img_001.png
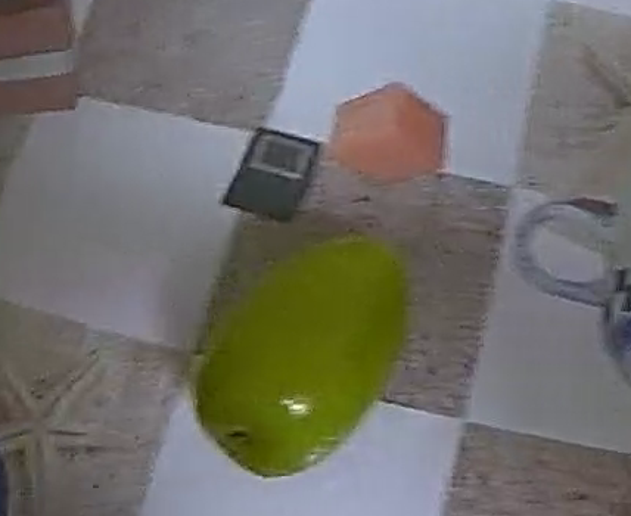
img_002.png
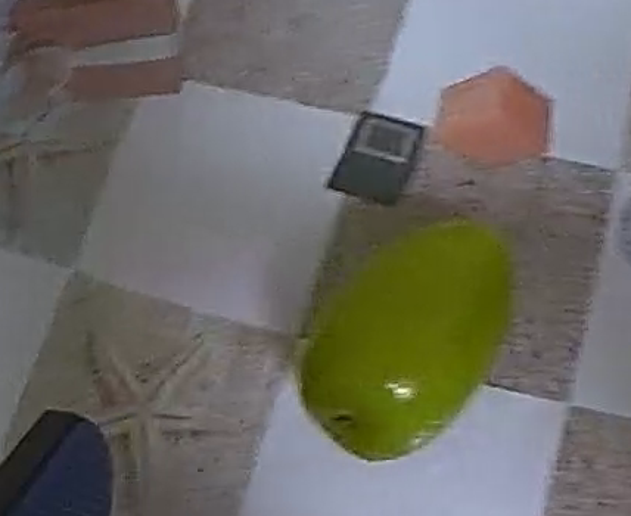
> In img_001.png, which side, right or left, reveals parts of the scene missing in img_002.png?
right
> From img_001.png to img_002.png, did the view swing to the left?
yes
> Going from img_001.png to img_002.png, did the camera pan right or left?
left
